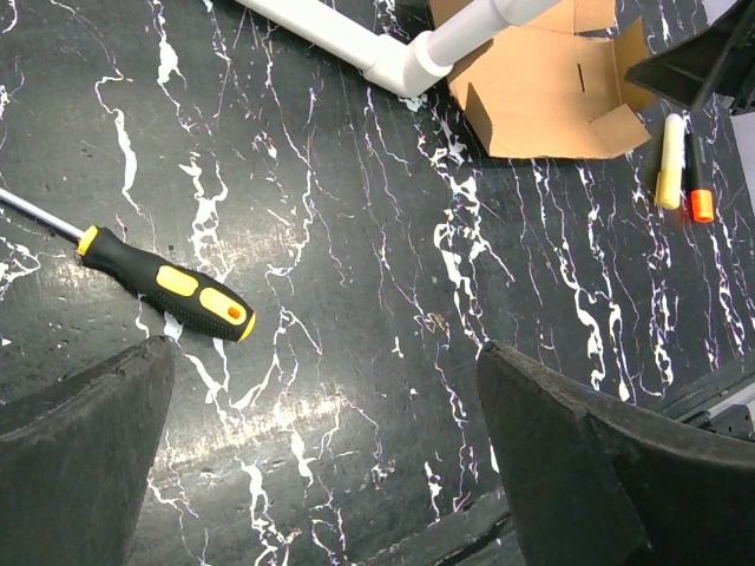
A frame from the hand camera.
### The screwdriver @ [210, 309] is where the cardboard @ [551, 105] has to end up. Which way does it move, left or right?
Left

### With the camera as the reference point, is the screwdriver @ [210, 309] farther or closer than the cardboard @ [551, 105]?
Closer

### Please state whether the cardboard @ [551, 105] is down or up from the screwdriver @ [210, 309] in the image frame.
Up

